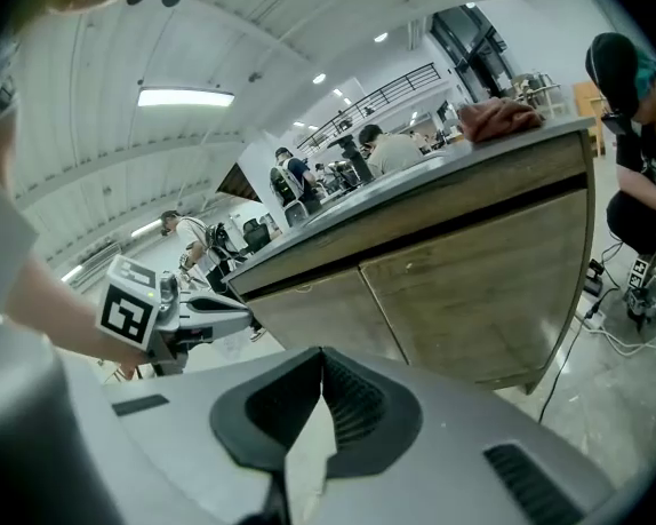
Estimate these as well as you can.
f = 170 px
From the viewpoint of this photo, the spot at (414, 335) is 32 centimetres away.
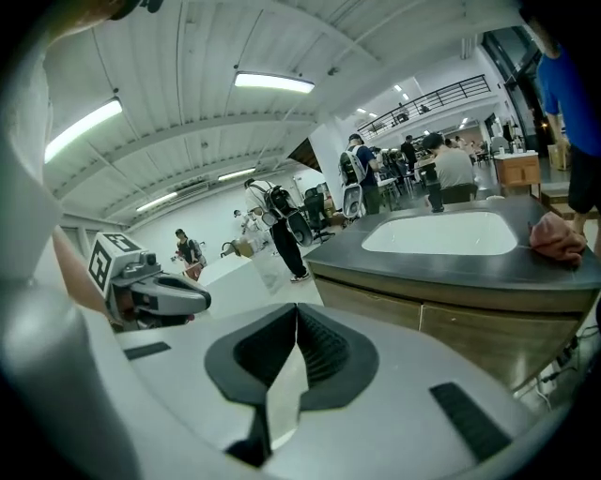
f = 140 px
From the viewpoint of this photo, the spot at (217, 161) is 318 centimetres away.
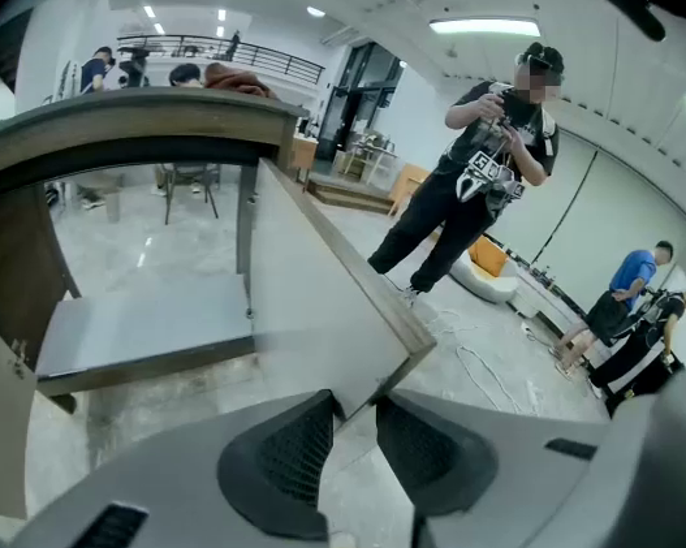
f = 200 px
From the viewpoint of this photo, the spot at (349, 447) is 50 centimetres away.
